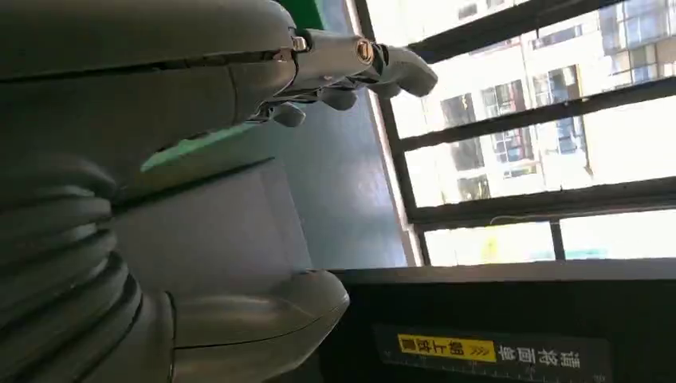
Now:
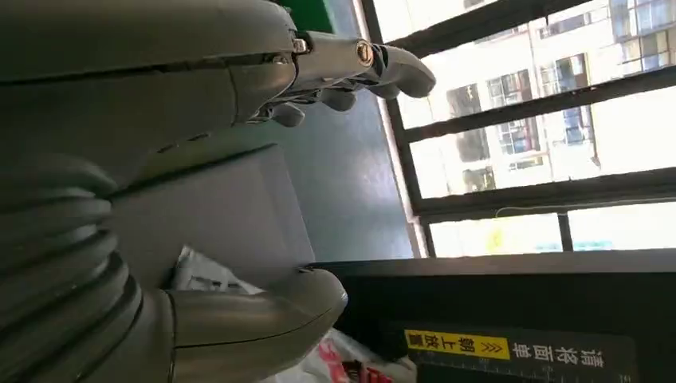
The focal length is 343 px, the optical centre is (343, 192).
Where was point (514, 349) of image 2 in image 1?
[500, 351]
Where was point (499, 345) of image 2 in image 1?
[486, 349]
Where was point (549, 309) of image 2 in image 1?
[532, 313]
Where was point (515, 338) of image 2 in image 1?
[501, 341]
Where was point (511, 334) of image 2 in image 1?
[497, 338]
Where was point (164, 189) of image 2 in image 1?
[169, 200]
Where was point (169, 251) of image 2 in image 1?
[170, 260]
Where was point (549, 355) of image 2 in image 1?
[532, 357]
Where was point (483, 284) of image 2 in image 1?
[470, 290]
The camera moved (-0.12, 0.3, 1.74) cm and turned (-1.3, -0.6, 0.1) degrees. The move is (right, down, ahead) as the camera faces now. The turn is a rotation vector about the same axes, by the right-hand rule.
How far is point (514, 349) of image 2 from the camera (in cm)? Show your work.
Same point in image 1: (500, 351)
Lens distortion: small
With the camera's turn undone = (500, 351) rotated by (1.3, 0.6, -0.1) degrees = (503, 342)
Disparity in x = 503 − 514 = -11 px
Pixels from centre = 503 − 343 = 160 px
Depth = (focal length × move right − pixels from centre × move ahead) ÷ disparity = (343 × (-0.12) − 160 × 1.74) ÷ (-11) = (-41.16 − 278.4) ÷ (-11) = -319.56 ÷ (-11) = 29.1 cm
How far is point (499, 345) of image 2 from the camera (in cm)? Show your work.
Same point in image 1: (486, 349)
Lens distortion: small
With the camera's turn undone = (486, 349) rotated by (1.3, 0.6, -0.1) degrees = (489, 340)
Disparity in x = 489 − 499 = -10 px
Pixels from centre = 489 − 343 = 146 px
Depth = (focal length × move right − pixels from centre × move ahead) ÷ disparity = (343 × (-0.12) − 146 × 1.74) ÷ (-10) = (-41.16 − 254.04) ÷ (-10) = -295.2 ÷ (-10) = 29.5 cm
